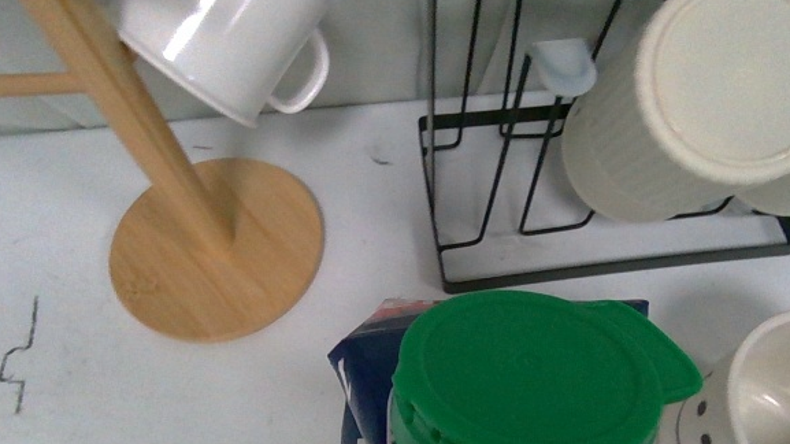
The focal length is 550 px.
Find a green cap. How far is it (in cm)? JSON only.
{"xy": [530, 396], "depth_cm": 6.3}
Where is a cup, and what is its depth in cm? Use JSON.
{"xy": [223, 30], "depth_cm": 20.9}
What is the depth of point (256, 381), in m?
0.302
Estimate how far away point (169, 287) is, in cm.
31.3
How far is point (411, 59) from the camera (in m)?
0.342
